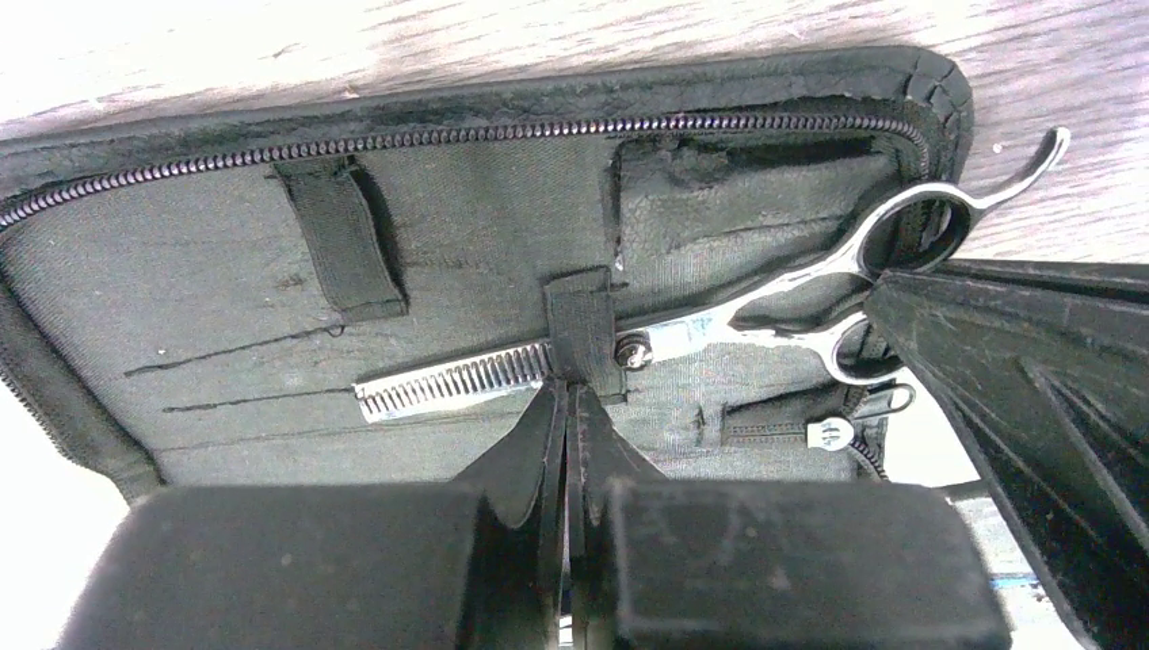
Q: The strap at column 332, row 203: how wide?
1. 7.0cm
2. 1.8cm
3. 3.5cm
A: 2
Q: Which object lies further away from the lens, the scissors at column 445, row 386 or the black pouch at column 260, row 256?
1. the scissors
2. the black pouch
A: 1
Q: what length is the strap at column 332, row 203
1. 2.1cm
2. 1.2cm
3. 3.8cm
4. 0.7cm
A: 3
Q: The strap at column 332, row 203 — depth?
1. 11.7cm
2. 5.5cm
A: 1
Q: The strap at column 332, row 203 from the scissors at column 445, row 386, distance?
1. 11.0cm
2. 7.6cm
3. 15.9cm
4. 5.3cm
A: 4
